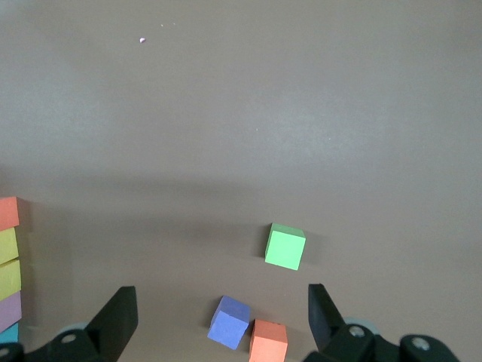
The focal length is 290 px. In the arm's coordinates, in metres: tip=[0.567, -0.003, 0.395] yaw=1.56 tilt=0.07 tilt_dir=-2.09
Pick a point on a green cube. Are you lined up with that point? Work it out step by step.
Green cube: pixel (287, 240)
Where the gripper would land: (248, 196)
Offset right in the picture ≈ 0.070 m
Offset up in the picture ≈ -0.072 m
Picture right, in the arm's axes = (cos(yaw), sin(yaw)) = (cos(1.56), sin(1.56)) = (0.011, 1.000)
Picture up, in the arm's axes = (-sin(yaw), cos(yaw)) = (-1.000, 0.011)
Move = offset right × picture right + offset up × picture up = 0.070 × (0.011, 1.000) + (-0.072) × (-1.000, 0.011) = (0.073, 0.069) m
Goal = tip + move = (0.567, -0.003) + (0.073, 0.069) = (0.640, 0.066) m
Distance to move = √(0.073² + 0.069²) = 0.100 m
Lined up (within 0.02 m)? 0.100 ≥ 0.02, so no
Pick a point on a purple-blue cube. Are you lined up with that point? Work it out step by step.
Purple-blue cube: pixel (230, 322)
Where the gripper would land: (248, 196)
Offset right in the picture ≈ -0.033 m
Offset up in the picture ≈ -0.223 m
Picture right, in the arm's axes = (cos(yaw), sin(yaw)) = (cos(1.56), sin(1.56)) = (0.011, 1.000)
Picture up, in the arm's axes = (-sin(yaw), cos(yaw)) = (-1.000, 0.011)
Move = offset right × picture right + offset up × picture up = -0.033 × (0.011, 1.000) + (-0.223) × (-1.000, 0.011) = (0.223, -0.035) m
Goal = tip + move = (0.567, -0.003) + (0.223, -0.035) = (0.790, -0.038) m
Distance to move = √(0.223² + (-0.035)²) = 0.226 m
Lined up (within 0.02 m)? 0.226 ≥ 0.02, so no
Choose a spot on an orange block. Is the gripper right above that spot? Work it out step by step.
Orange block: pixel (268, 347)
Where the gripper would land: (248, 196)
Offset right in the picture ≈ 0.037 m
Offset up in the picture ≈ -0.274 m
Picture right, in the arm's axes = (cos(yaw), sin(yaw)) = (cos(1.56), sin(1.56)) = (0.011, 1.000)
Picture up, in the arm's axes = (-sin(yaw), cos(yaw)) = (-1.000, 0.011)
Move = offset right × picture right + offset up × picture up = 0.037 × (0.011, 1.000) + (-0.274) × (-1.000, 0.011) = (0.274, 0.034) m
Goal = tip + move = (0.567, -0.003) + (0.274, 0.034) = (0.841, 0.031) m
Distance to move = √(0.274² + 0.034²) = 0.276 m
Lined up (within 0.02 m)? 0.276 ≥ 0.02, so no
